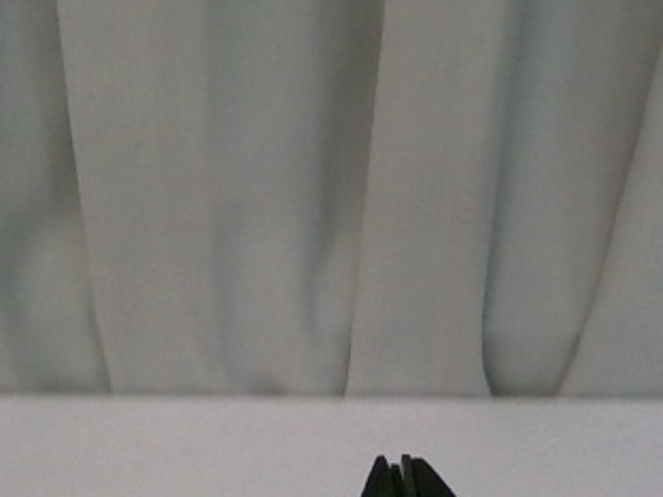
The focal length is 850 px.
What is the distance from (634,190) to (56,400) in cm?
35.4

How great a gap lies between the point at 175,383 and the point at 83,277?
0.293ft

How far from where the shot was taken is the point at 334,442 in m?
0.489

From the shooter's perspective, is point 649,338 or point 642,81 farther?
point 649,338

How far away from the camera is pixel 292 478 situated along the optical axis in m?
0.463

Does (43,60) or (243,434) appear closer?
(43,60)

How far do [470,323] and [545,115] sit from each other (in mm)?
122

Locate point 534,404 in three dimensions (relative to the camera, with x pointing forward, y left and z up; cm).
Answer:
(52.0, -12.4, -9.6)

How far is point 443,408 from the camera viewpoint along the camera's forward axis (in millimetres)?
517

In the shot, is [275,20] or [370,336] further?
[370,336]

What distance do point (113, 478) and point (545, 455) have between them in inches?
9.59

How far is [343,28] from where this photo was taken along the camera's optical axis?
39.1 centimetres

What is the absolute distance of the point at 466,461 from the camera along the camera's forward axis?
0.477 meters

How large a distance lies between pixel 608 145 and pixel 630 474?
0.184 m

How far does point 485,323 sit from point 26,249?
0.846 feet

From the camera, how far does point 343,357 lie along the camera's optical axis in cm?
50.2

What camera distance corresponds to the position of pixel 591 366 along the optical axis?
0.498 m

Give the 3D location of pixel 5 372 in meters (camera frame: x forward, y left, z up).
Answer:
(0.506, 0.199, -0.076)

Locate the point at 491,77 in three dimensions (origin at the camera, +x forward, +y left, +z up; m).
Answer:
(0.373, -0.069, 0.074)

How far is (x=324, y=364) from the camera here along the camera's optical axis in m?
0.503

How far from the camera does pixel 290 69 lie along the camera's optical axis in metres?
0.393
